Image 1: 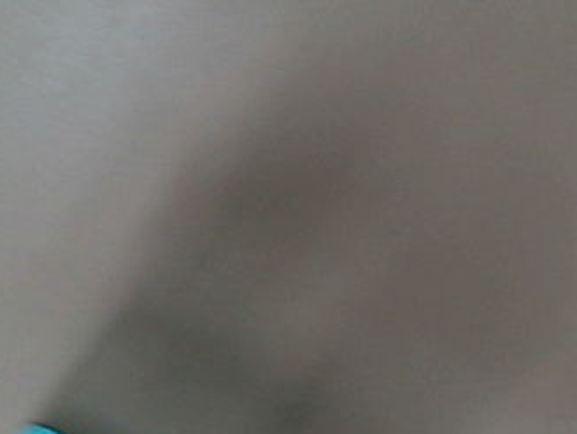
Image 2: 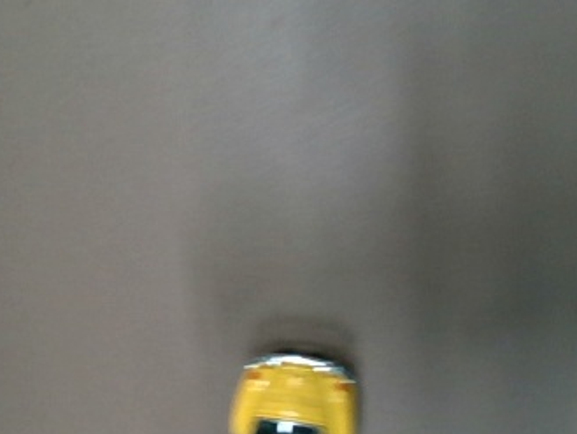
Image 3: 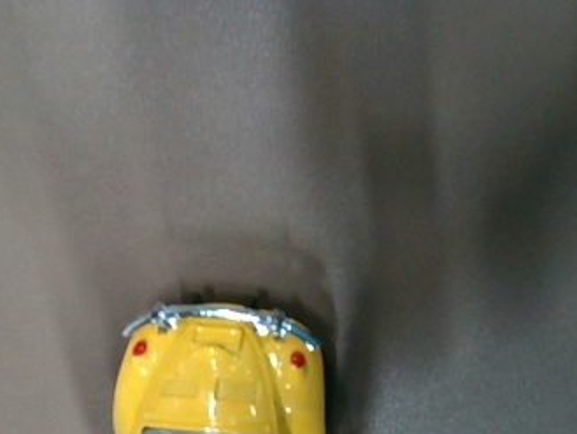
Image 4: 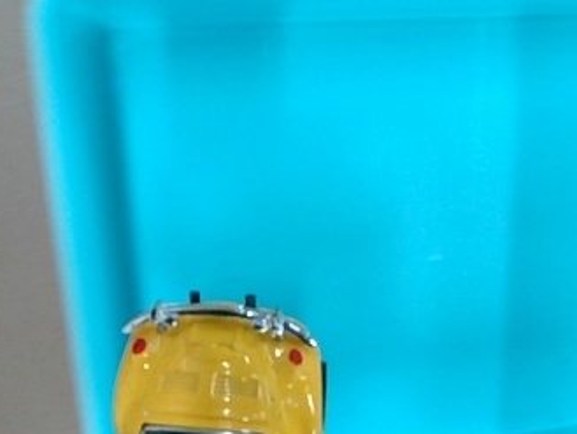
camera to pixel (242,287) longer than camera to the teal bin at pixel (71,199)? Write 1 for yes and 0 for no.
1
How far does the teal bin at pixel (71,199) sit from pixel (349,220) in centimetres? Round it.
14 centimetres
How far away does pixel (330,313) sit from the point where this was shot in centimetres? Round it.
33 centimetres
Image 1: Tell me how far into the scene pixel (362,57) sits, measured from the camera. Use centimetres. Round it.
37 centimetres
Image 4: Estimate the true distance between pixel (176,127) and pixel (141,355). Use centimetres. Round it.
16 centimetres
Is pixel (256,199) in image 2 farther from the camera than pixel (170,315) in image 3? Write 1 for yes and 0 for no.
1
